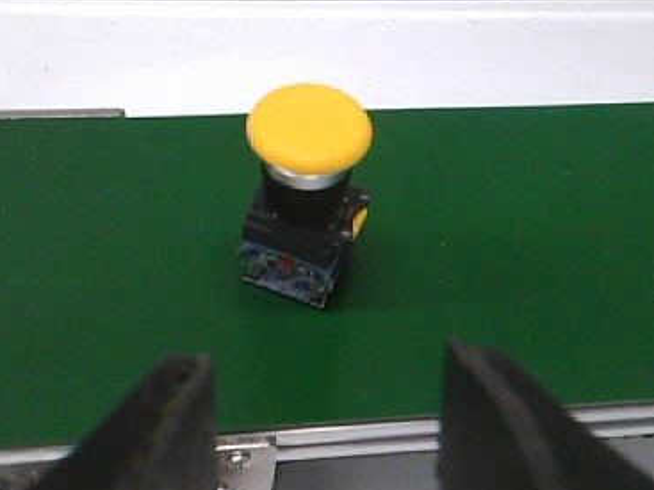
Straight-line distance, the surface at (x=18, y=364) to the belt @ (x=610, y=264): 21.6 cm.
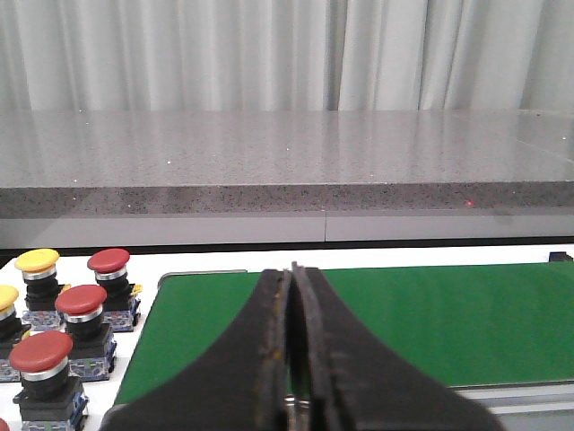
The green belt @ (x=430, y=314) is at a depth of 34.4 cm.
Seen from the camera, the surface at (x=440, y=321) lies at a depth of 33.7 cm.
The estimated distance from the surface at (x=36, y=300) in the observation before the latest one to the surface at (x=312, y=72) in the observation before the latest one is 24.6 cm.
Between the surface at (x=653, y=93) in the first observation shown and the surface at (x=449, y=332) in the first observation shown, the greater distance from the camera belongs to the surface at (x=653, y=93) in the first observation shown.
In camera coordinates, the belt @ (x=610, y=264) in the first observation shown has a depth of 33.4 cm.
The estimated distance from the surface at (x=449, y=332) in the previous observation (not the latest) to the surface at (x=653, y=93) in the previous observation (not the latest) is 27.6 cm.
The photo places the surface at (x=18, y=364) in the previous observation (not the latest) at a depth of 28.9 cm.
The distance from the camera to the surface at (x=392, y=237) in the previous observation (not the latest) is 33.6 cm.
